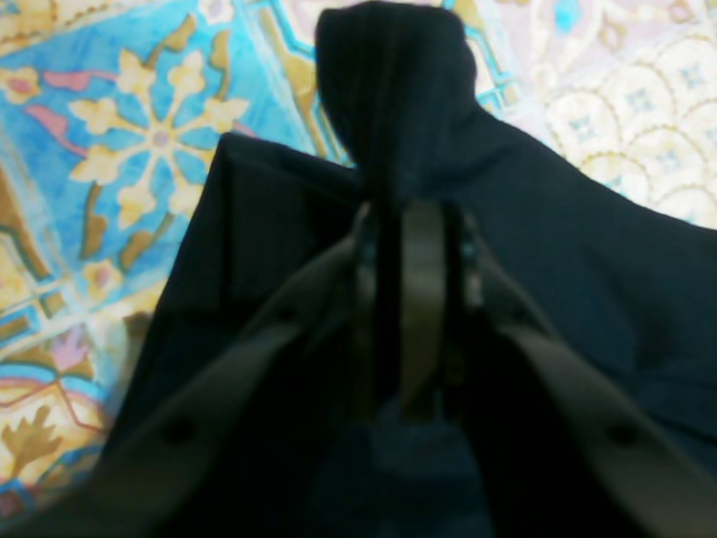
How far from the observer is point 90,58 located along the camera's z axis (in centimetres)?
18.9

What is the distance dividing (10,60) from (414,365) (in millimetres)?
180

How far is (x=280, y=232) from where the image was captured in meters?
0.178

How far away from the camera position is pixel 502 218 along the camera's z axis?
189mm

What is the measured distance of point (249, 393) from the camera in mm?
74

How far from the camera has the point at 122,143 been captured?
189 millimetres

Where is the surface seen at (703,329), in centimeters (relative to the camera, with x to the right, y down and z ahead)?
(13.8, 2.4, 19.4)

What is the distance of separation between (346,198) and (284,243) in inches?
1.01

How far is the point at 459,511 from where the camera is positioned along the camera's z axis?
0.183m

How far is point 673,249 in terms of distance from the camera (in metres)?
0.194

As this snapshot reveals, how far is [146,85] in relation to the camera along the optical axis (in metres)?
0.190

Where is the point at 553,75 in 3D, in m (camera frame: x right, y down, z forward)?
(0.078, -0.077, 0.201)

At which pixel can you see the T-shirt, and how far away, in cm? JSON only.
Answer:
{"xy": [650, 300], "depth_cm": 19.3}

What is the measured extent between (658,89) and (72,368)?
0.247m

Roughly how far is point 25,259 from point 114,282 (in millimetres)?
29

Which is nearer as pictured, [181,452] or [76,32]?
[181,452]

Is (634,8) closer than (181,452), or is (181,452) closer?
(181,452)
